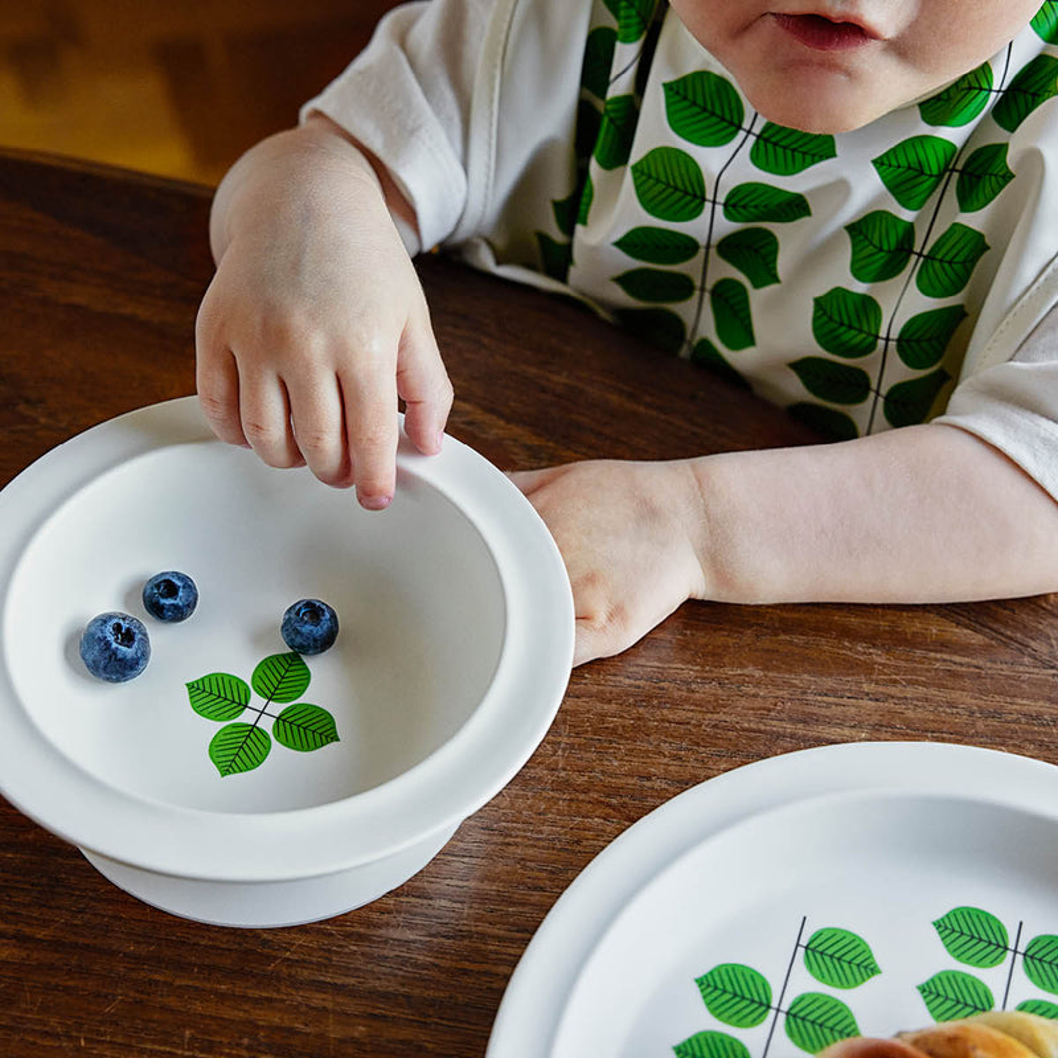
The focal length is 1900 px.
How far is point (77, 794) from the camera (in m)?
0.417
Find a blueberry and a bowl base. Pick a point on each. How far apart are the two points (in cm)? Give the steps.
Blueberry: at (115, 647), depth ≈ 47.4 cm
Bowl base: at (269, 893), depth ≈ 44.5 cm
Gap in the image plane ≈ 7.0 cm
Depth gap = 47.4 - 44.5 = 2.9 cm
Distance = √(gap in the image plane² + depth gap²) = √(7.0² + 2.9²) = 7.6 cm
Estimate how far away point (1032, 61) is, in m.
0.576
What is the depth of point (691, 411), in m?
0.579
